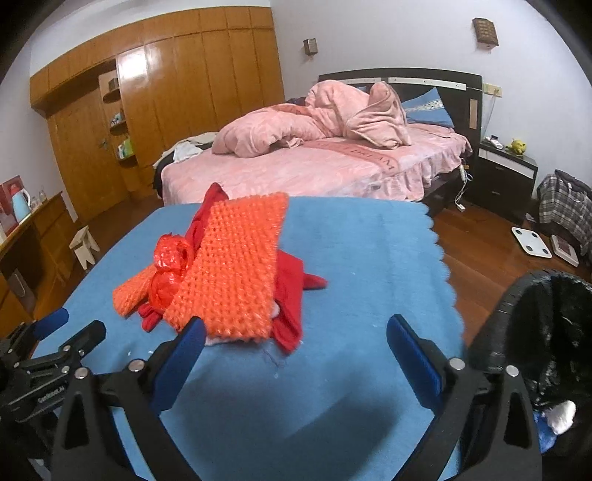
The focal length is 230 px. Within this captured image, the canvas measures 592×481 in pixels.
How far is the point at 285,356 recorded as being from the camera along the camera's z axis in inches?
6.86

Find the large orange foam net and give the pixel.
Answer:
[232,273]

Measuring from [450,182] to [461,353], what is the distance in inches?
54.07

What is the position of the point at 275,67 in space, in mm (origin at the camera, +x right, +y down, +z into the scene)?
(-312, -2843, 2633)

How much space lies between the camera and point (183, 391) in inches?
5.89

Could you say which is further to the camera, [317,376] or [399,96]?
[399,96]

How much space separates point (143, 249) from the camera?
1.134 ft

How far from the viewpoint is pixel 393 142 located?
86.6 cm

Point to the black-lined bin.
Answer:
[518,318]

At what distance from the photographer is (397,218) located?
319mm

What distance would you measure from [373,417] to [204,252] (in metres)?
0.197

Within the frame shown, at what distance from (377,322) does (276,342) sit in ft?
0.297

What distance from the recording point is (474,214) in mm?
1193

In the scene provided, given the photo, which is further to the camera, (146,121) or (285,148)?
(146,121)

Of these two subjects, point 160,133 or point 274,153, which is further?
point 160,133

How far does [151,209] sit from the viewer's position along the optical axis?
81.90 inches

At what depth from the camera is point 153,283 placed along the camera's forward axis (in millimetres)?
204

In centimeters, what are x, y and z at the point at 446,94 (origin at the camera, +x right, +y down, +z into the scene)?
(124.7, -131.4, 122.4)

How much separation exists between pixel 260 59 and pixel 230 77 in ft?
1.901
